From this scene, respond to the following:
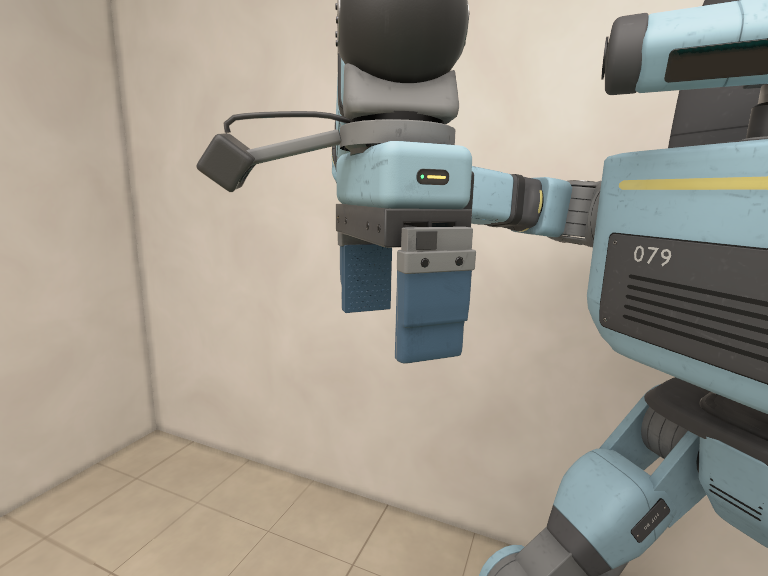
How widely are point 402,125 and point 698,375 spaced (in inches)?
21.54

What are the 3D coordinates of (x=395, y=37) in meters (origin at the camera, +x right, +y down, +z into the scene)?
(0.006, -0.128, 0.213)

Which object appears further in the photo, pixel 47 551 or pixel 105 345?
pixel 105 345

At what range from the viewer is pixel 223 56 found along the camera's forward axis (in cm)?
154.2

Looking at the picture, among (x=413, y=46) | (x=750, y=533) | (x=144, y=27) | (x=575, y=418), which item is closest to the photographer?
(x=413, y=46)

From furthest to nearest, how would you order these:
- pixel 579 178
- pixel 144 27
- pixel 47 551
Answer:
pixel 144 27 → pixel 47 551 → pixel 579 178

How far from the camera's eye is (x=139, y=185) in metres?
1.838

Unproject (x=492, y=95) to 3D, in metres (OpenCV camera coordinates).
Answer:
(0.314, -0.556, 1.210)

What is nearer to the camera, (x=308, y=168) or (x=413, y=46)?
(x=413, y=46)

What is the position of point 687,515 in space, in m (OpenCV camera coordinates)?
(0.885, 0.664, 1.222)

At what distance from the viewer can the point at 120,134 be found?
5.894ft

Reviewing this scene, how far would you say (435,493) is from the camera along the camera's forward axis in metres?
1.545

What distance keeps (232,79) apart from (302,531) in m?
1.665

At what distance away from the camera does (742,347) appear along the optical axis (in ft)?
1.585

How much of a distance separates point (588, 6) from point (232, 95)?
1.192 metres

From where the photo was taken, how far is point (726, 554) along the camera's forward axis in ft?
3.940

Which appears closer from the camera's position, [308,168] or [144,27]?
[308,168]

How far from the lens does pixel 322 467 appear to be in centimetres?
173.6

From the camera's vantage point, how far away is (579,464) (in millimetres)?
821

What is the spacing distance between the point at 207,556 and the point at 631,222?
1575 millimetres

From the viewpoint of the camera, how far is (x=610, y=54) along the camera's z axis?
1.606 ft

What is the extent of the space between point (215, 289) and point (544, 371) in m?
1.330

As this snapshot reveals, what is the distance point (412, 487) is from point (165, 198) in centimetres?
155.6
